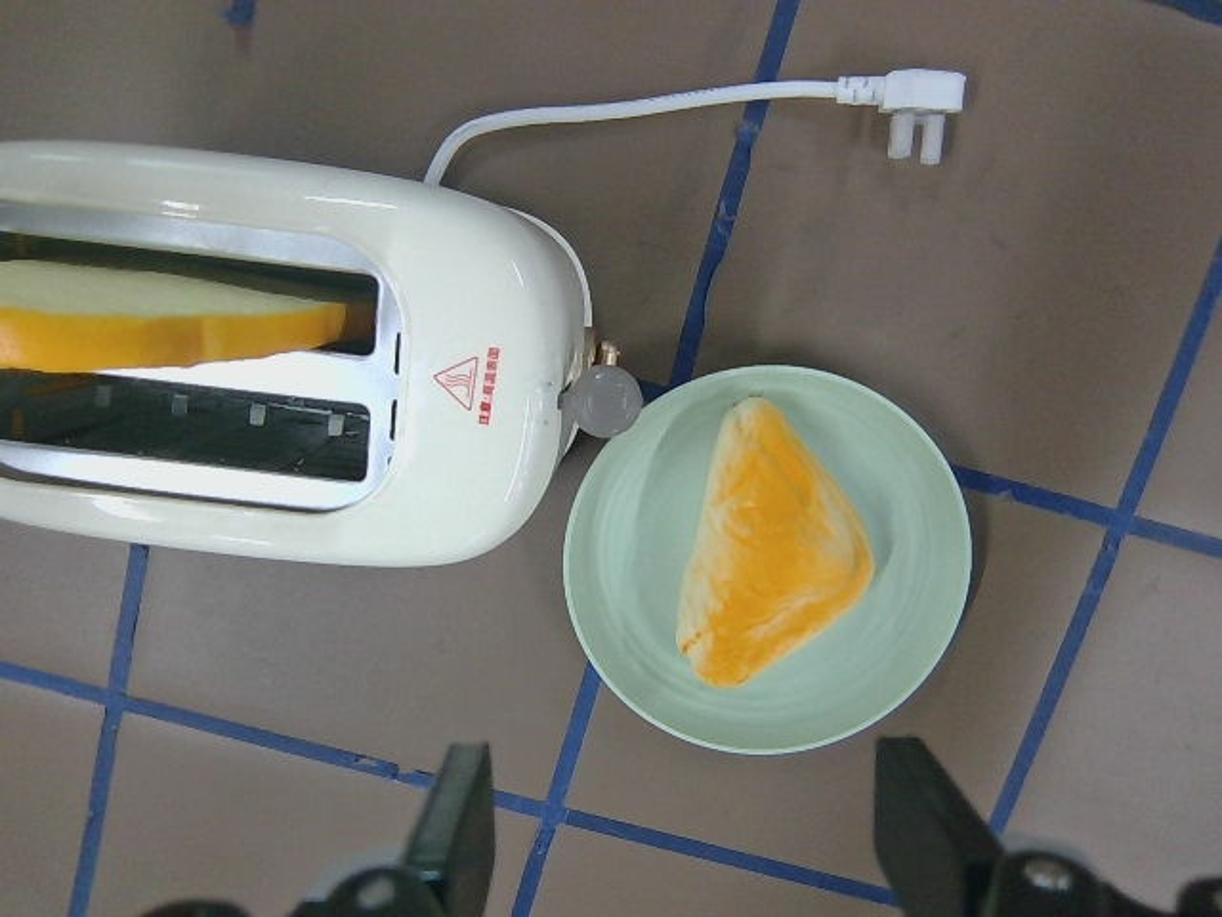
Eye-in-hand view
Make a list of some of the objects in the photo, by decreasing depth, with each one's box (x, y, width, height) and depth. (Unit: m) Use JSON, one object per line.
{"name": "light green plate", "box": [563, 367, 409, 388], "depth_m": 0.450}
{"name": "yellow bread slice", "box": [676, 397, 198, 291], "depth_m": 0.406}
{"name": "white toaster", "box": [0, 141, 592, 424], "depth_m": 0.290}
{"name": "yellow bread slice", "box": [0, 260, 348, 113], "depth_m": 0.208}

